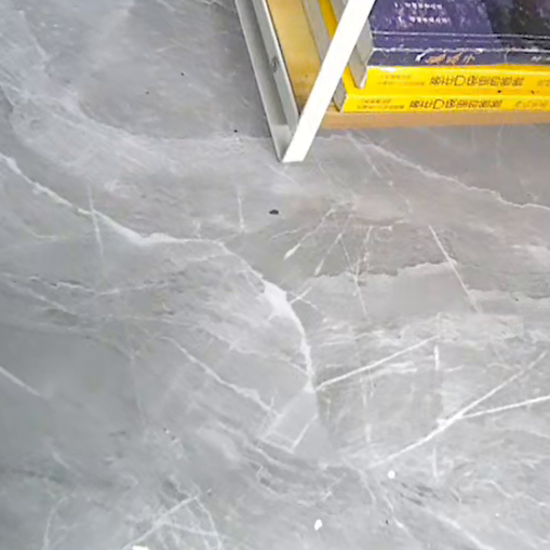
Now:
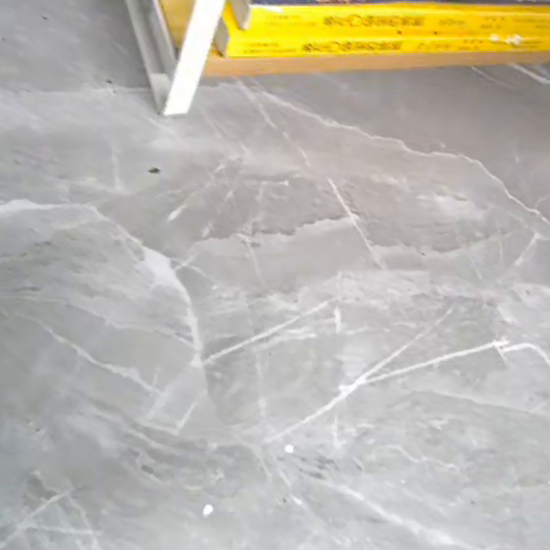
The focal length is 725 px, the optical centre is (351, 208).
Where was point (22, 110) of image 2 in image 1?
[163, 155]
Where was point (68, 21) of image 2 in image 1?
[202, 76]
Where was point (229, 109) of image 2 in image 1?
[340, 158]
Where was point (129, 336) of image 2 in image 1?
[250, 360]
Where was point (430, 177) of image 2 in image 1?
[524, 227]
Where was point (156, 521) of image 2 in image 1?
[273, 530]
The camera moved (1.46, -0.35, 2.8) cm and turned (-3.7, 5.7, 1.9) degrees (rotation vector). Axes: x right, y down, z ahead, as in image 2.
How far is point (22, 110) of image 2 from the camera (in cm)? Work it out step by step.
Same point in image 1: (163, 155)
Lens distortion: small, but non-square pixels can throw off triangulation
Estimated depth ≈ 31.6 cm
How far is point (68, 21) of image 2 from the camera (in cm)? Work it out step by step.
Same point in image 1: (202, 76)
Lens distortion: small, but non-square pixels can throw off triangulation
Estimated depth ≈ 34.7 cm
